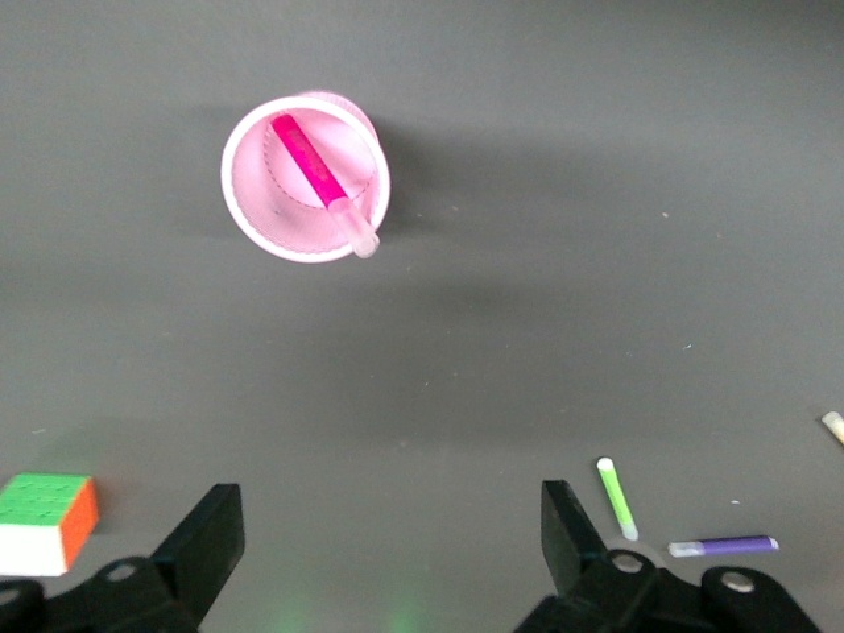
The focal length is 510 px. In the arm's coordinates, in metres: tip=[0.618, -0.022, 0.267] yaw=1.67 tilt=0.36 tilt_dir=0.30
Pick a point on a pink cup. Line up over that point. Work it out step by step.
Pink cup: at (282, 203)
Going straight down, the gripper lands at: (385, 259)
Error right in the image ≈ -0.067 m
Error up in the image ≈ 0.053 m
Image right, in the arm's axes = (cos(yaw), sin(yaw)) = (cos(1.67), sin(1.67)) = (-0.099, 0.995)
Image up, in the arm's axes = (-sin(yaw), cos(yaw)) = (-0.995, -0.099)
Move = error right × image right + error up × image up = -0.067 × (-0.099, 0.995) + 0.053 × (-0.995, -0.099) = (-0.046, -0.072) m
New position = tip + move = (0.618, -0.022) + (-0.046, -0.072) = (0.572, -0.094) m
Distance to move = √((-0.046)² + (-0.072)²) = 0.085 m
Lined up to begin with (within 0.02 m)? 0.085 ≥ 0.02, so no
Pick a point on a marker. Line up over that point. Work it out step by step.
Marker: at (313, 172)
Going straight down, the gripper lands at: (385, 259)
Error right in the image ≈ -0.040 m
Error up in the image ≈ 0.078 m
Image right, in the arm's axes = (cos(yaw), sin(yaw)) = (cos(1.67), sin(1.67)) = (-0.099, 0.995)
Image up, in the arm's axes = (-sin(yaw), cos(yaw)) = (-0.995, -0.099)
Move = error right × image right + error up × image up = -0.040 × (-0.099, 0.995) + 0.078 × (-0.995, -0.099) = (-0.074, -0.048) m
New position = tip + move = (0.618, -0.022) + (-0.074, -0.048) = (0.544, -0.070) m
Distance to move = √((-0.074)² + (-0.048)²) = 0.088 m
Lined up to begin with (within 0.02 m)? 0.088 ≥ 0.02, so no
